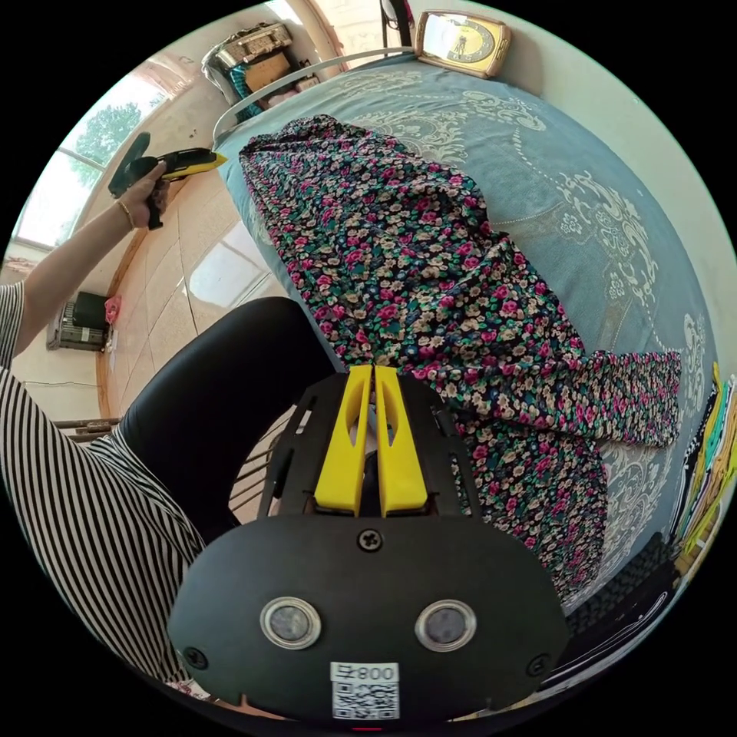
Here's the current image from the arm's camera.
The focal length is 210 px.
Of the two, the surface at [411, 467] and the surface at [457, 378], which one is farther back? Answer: The surface at [457, 378].
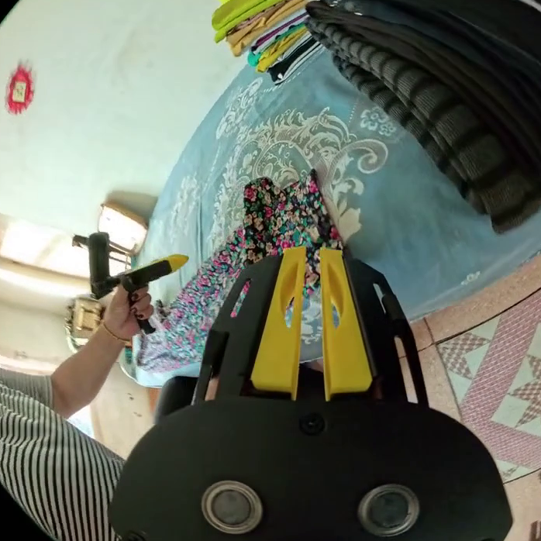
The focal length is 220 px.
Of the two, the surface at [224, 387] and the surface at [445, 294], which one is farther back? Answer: The surface at [445, 294].
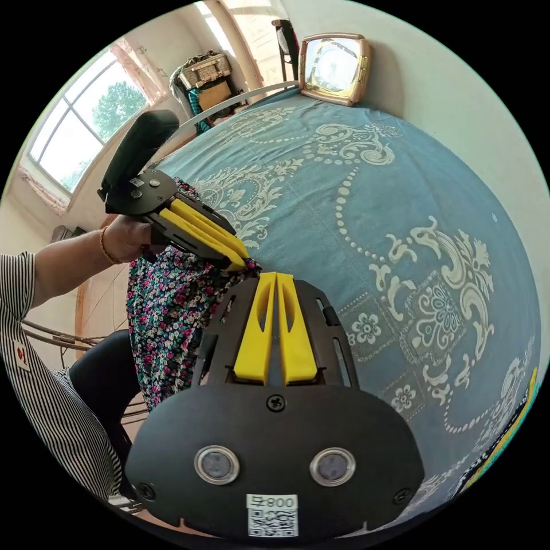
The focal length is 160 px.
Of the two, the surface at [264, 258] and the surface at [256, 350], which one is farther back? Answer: The surface at [264, 258].
